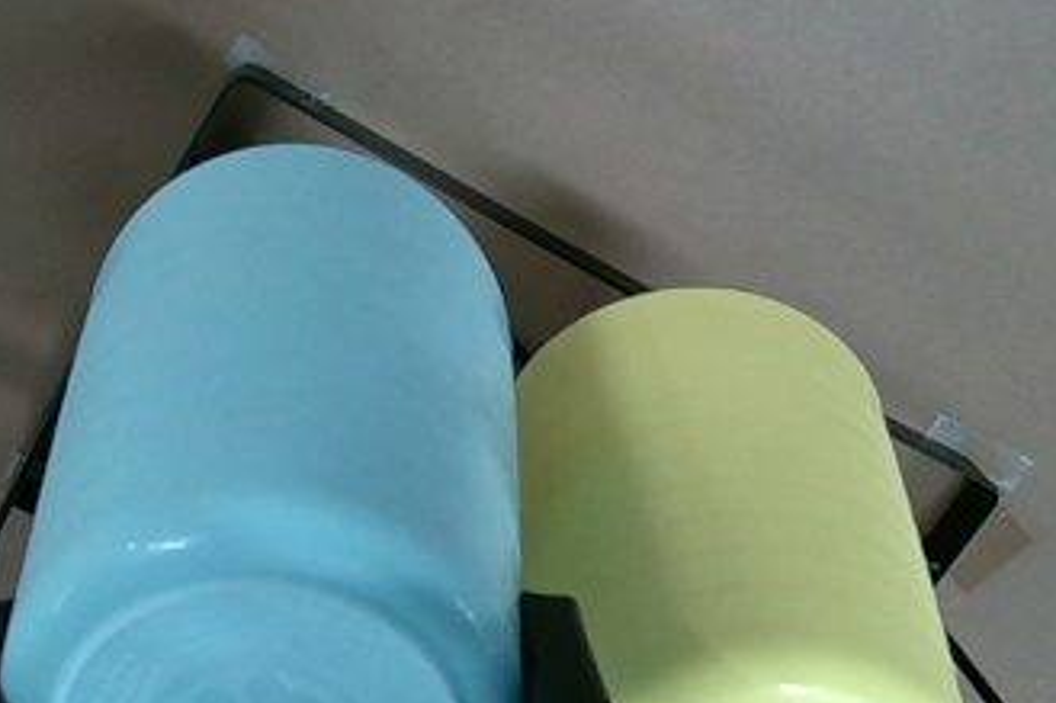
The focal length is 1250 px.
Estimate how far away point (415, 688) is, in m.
0.13
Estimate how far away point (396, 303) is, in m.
0.17
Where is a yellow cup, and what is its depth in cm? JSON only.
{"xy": [717, 508], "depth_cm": 19.4}
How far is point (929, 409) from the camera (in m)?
0.33
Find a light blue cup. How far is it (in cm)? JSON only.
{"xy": [261, 669], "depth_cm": 12.9}
